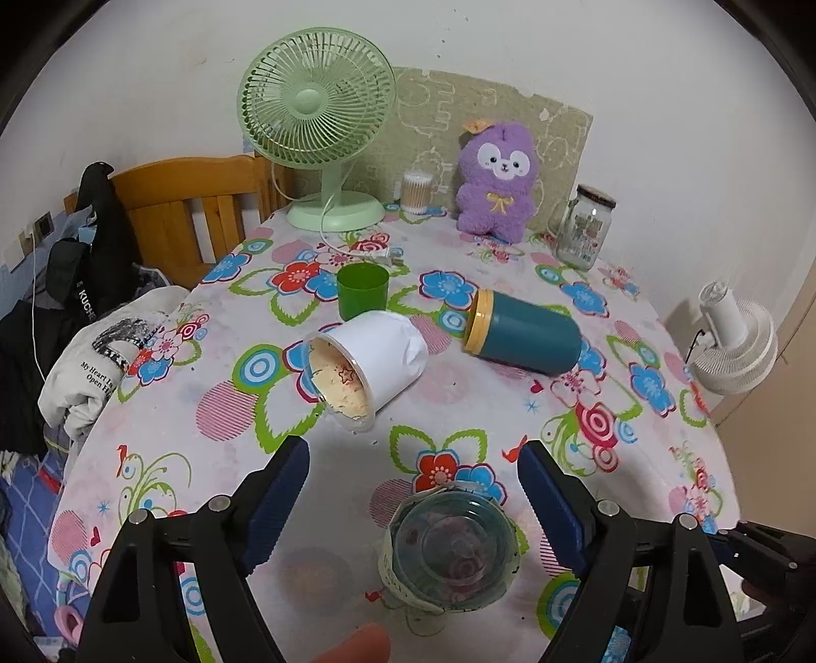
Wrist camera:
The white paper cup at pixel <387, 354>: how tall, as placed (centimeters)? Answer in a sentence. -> It's 7.0 centimetres tall.
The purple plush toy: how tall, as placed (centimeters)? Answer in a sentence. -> Its top is 18.7 centimetres up.
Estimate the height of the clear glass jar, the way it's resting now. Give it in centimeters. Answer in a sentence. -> Its top is 13.1 centimetres up.
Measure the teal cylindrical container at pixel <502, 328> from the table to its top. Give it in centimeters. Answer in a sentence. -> It's 5.7 centimetres tall.
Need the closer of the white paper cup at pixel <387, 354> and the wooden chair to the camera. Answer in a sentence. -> The white paper cup is nearer.
